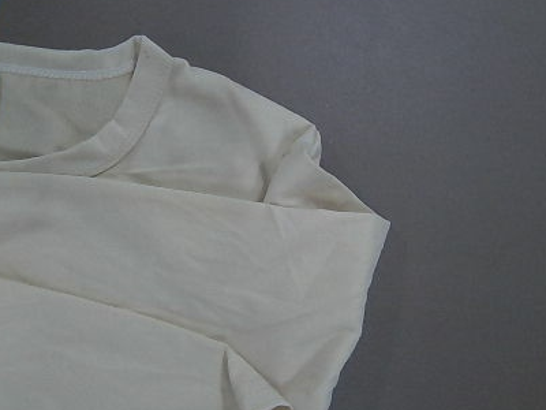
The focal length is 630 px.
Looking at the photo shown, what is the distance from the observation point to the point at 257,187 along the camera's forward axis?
1.119ft

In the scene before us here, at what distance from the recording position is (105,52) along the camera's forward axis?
0.340 m

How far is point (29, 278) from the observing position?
1.034ft

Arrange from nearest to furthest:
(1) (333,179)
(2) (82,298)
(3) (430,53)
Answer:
(2) (82,298)
(1) (333,179)
(3) (430,53)

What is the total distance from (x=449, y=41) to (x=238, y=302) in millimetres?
195

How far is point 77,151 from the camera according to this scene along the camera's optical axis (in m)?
0.329

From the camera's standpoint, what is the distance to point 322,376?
325 millimetres

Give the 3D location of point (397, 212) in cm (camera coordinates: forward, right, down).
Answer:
(35.1, 6.9, 0.4)

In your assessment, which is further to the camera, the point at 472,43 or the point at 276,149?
the point at 472,43

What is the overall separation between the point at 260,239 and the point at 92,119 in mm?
108

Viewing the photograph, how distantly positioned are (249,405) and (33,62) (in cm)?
21.0

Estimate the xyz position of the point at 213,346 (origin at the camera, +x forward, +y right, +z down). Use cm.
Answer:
(32.4, -3.0, 7.2)

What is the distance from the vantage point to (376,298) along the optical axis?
342 mm

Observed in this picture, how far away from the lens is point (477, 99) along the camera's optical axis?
36.8 centimetres

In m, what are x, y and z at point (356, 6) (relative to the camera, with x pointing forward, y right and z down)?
(0.366, 0.048, -0.115)

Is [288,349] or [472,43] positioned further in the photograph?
[472,43]

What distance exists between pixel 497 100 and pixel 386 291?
0.429 ft

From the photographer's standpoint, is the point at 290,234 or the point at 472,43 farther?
the point at 472,43

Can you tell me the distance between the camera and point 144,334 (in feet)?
1.049

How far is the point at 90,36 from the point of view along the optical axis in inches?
13.37

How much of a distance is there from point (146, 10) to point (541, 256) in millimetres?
259

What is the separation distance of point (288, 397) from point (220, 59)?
0.600ft

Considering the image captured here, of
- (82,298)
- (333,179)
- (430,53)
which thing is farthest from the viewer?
(430,53)
